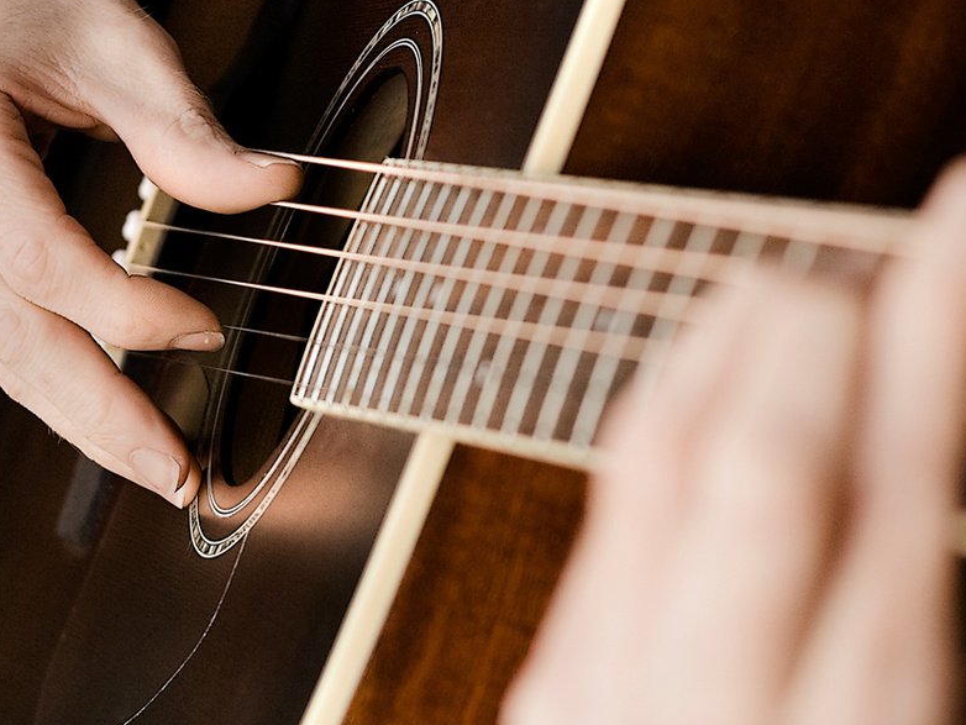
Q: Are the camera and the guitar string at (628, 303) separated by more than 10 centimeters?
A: yes
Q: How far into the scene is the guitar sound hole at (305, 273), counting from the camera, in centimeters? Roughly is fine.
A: About 37 centimeters.
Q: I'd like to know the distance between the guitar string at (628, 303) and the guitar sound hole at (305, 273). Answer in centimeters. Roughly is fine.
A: Somewhere around 12 centimeters.
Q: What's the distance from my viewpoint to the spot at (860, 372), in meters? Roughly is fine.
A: 0.22 meters from the camera.
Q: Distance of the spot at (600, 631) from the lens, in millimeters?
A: 229 millimeters from the camera.
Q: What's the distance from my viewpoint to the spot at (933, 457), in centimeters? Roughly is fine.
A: Somewhere near 21 centimeters.
